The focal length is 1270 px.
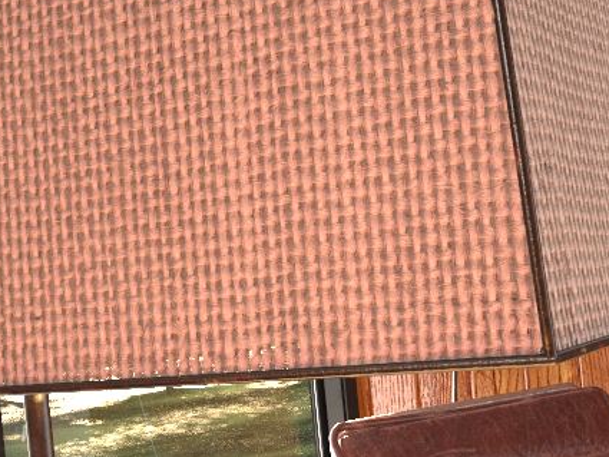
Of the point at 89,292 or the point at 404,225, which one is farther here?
the point at 89,292

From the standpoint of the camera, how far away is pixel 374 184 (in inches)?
9.8

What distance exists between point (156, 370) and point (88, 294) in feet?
0.08

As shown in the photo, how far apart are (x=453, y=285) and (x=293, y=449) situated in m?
2.42

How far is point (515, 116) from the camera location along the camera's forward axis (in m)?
0.23

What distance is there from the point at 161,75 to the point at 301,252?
0.17ft

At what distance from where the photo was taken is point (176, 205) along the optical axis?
273 mm

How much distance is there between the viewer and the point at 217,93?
0.89 ft

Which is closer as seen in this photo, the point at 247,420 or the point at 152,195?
the point at 152,195

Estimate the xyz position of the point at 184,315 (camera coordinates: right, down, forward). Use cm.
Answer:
(-3, 2, 27)

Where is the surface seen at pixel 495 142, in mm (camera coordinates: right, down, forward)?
(36, -16, 238)

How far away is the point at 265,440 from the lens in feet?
8.31

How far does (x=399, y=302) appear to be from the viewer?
24cm

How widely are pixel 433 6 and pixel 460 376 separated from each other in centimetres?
244

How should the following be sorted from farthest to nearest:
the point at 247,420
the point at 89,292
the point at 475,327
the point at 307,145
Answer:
the point at 247,420 > the point at 89,292 > the point at 307,145 > the point at 475,327

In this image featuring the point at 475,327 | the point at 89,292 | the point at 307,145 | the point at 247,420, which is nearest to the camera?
the point at 475,327

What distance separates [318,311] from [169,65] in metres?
0.06

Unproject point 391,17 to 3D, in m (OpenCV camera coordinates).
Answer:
(0.02, -0.04, 0.25)

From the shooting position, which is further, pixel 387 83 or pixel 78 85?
pixel 78 85

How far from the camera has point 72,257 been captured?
0.29m

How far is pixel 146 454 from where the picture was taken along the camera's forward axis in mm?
2193

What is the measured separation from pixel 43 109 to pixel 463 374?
7.88 ft

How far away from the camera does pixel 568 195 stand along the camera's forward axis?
255mm
